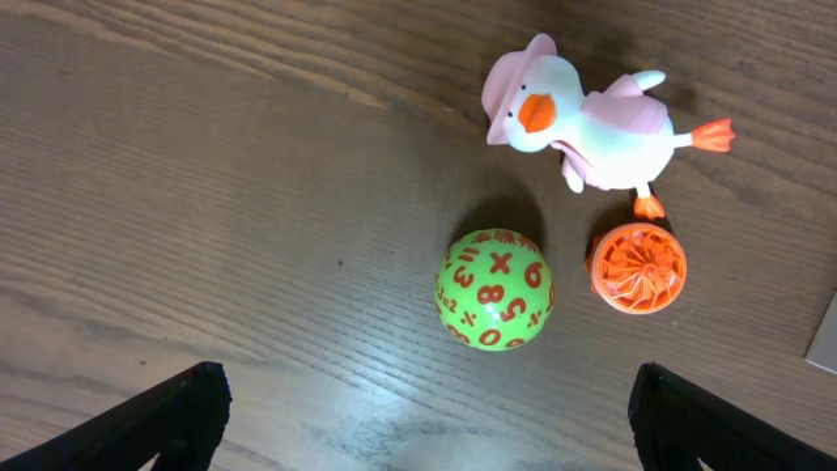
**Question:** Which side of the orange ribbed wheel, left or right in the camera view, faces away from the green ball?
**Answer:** right

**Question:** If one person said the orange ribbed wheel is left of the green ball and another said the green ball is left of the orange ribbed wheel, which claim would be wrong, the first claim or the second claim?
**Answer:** the first claim

